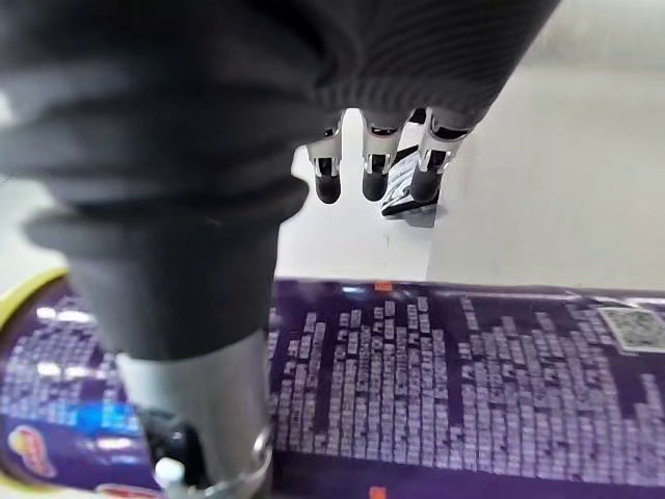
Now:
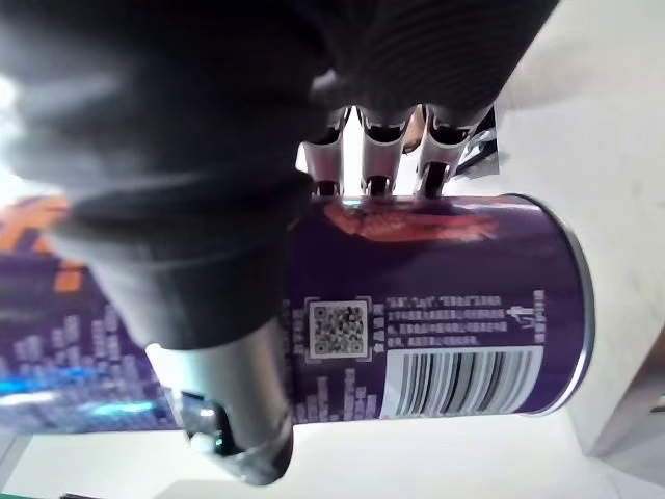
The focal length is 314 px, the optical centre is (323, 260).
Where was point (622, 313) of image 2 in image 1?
out of view
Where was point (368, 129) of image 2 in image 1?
on the gripper
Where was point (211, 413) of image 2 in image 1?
moved
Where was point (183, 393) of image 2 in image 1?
on the gripper
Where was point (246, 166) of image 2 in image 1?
on the gripper
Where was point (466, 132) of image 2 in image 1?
on the gripper
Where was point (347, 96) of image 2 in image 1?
on the gripper
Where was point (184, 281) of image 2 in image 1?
on the gripper
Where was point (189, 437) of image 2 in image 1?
on the gripper
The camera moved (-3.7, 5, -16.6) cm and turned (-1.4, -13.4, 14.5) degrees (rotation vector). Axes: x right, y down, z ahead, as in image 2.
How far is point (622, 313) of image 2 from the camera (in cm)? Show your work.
Match in image 1: out of view, so can't triangulate
Depth by eye ~ 29.3 cm
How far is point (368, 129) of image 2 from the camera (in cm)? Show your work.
Match in image 1: it moves with the camera, so can't triangulate
Depth by eye ~ 11.3 cm
